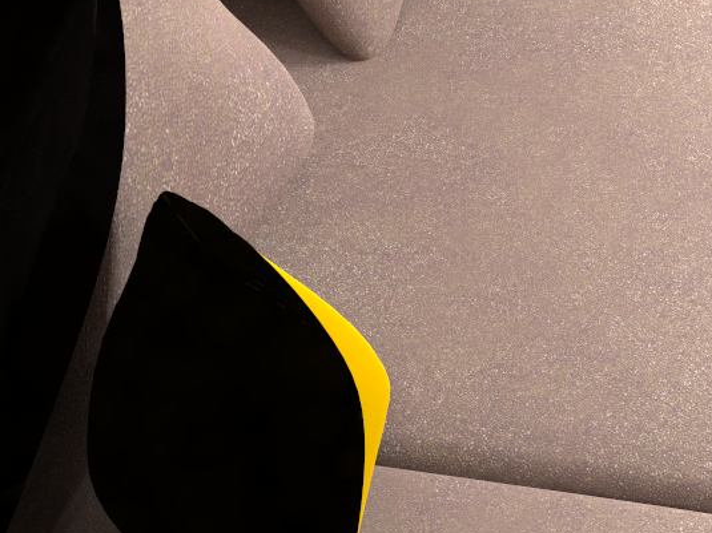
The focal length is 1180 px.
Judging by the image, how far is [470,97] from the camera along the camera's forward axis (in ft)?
4.16

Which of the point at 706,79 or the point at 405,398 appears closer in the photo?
the point at 405,398

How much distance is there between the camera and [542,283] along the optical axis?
44.4 inches

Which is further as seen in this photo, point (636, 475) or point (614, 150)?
point (614, 150)

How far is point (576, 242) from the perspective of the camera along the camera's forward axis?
116 centimetres

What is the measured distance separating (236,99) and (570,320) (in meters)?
0.37

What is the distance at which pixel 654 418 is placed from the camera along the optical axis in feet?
3.46

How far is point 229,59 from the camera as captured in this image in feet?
3.34

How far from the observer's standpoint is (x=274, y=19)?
4.43ft

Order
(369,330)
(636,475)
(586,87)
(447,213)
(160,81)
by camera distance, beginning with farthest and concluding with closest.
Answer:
(586,87) → (447,213) → (369,330) → (636,475) → (160,81)

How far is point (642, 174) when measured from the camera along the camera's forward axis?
1205 mm

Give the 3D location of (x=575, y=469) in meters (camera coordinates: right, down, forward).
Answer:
(0.19, 0.18, 1.03)

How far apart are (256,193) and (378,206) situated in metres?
0.14

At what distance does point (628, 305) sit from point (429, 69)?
36cm

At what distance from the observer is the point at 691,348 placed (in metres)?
1.09

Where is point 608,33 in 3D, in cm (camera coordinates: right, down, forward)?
(29, -27, 133)

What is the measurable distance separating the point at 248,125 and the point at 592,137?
1.28 feet

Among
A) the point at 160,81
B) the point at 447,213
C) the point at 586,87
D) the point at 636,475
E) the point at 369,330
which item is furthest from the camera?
the point at 586,87

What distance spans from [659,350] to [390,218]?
0.95ft

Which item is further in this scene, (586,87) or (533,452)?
(586,87)

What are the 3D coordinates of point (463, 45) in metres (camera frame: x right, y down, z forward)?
(0.12, -0.25, 1.32)

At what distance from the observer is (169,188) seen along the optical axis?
36.8 inches

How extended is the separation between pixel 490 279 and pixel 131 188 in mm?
391
